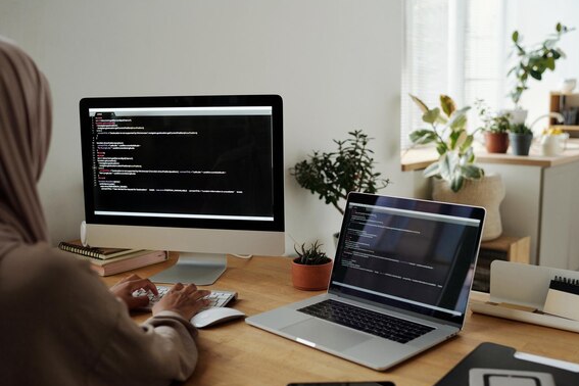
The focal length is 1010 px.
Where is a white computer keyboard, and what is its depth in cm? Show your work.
Location: (211, 296)
Edge pixels: (133, 295), (236, 297)
Size in the image = sqrt((236 - 133)**2 + (297 - 295)**2) = 103 px
Actual size ~ 22.0 cm
Depth = focal length * actual size / size in the image = 1010 * 22.0 / 103 = 215.7 cm
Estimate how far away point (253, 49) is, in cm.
313.5
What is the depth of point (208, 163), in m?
2.313
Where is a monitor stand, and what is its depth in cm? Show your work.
Location: (194, 269)
Edge pixels: (150, 279), (226, 262)
Size in the image = sqrt((226 - 150)**2 + (279 - 262)**2) = 78 px
Actual size ~ 18.5 cm
Depth = focal length * actual size / size in the image = 1010 * 18.5 / 78 = 239.6 cm
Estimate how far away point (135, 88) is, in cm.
273.0
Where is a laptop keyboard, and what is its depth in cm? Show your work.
Location: (367, 321)
Edge pixels: (299, 308), (430, 331)
Size in the image = sqrt((430 - 299)**2 + (331 - 308)**2) = 133 px
Actual size ~ 26.4 cm
Depth = focal length * actual size / size in the image = 1010 * 26.4 / 133 = 200.5 cm
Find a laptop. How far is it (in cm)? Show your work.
Location: (389, 282)
Edge pixels: (303, 343), (483, 210)
Size in the image = sqrt((483 - 303)**2 + (343 - 210)**2) = 224 px
Actual size ~ 45.1 cm
Depth = focal length * actual size / size in the image = 1010 * 45.1 / 224 = 203.4 cm
